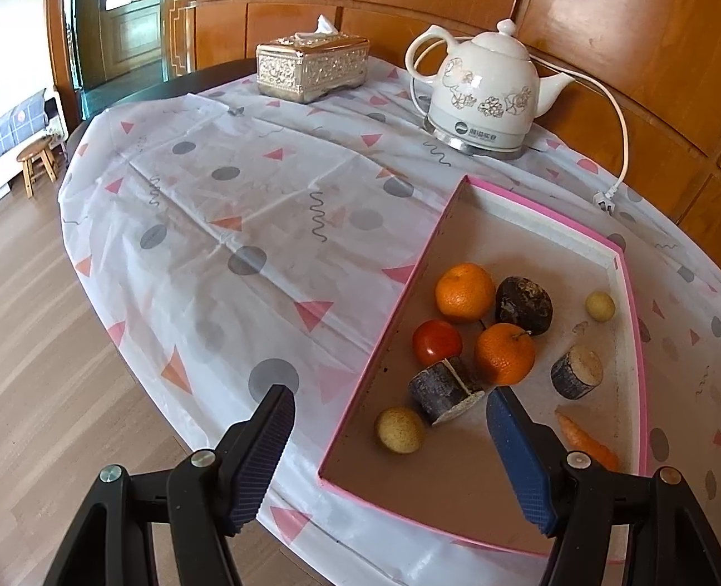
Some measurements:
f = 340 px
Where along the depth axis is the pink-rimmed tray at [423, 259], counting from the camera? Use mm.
234 millimeters
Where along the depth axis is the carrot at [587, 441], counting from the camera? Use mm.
164 millimeters
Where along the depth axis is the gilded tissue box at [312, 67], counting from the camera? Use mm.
435 millimeters
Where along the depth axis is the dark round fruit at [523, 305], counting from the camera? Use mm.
215 millimeters
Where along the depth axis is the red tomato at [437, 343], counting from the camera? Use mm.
193 millimeters
